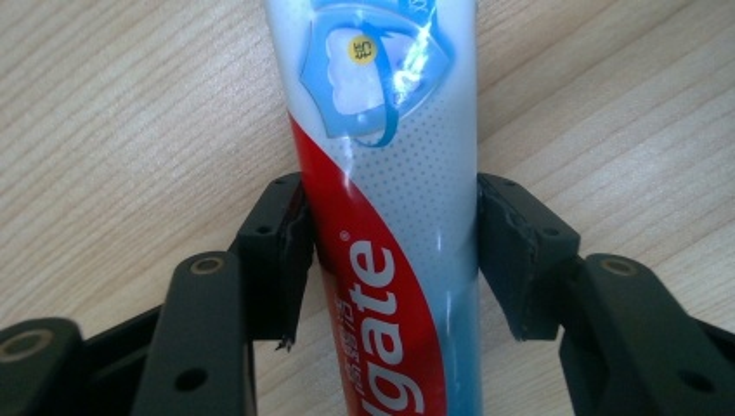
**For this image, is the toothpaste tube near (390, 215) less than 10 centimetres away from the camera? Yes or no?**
yes

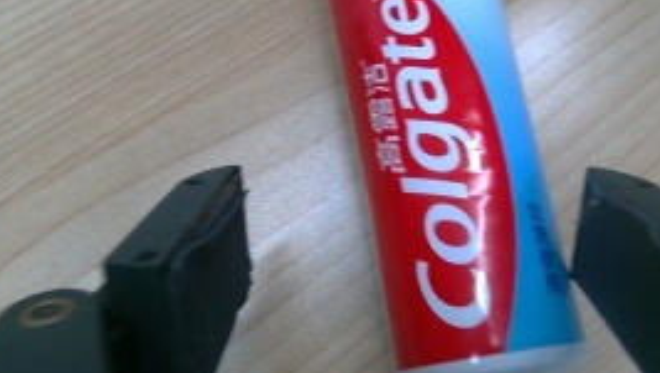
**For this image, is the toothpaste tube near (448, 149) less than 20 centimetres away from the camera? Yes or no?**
yes

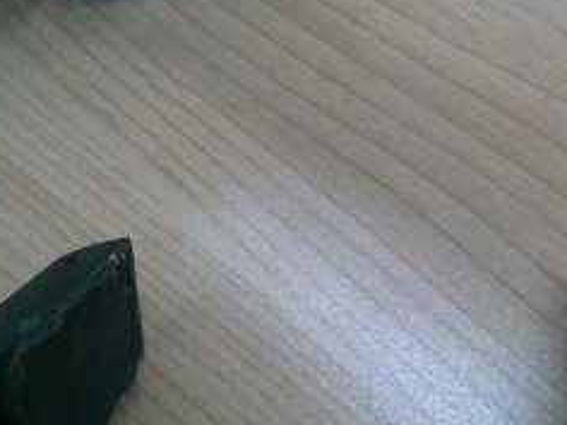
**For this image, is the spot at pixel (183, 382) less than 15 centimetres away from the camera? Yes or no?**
yes

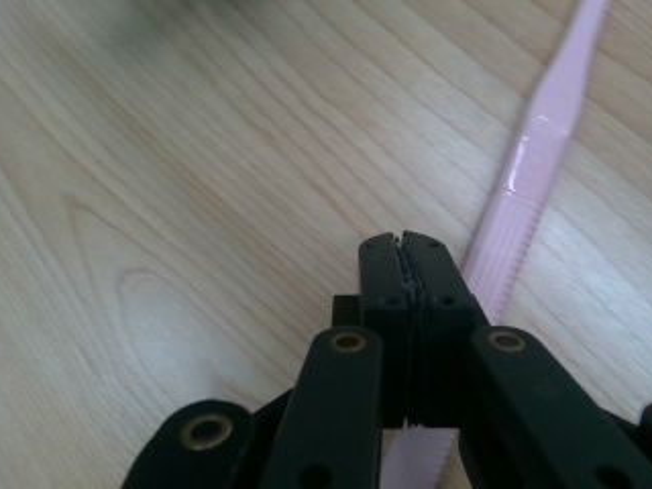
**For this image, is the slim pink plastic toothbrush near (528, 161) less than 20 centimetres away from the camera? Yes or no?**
yes

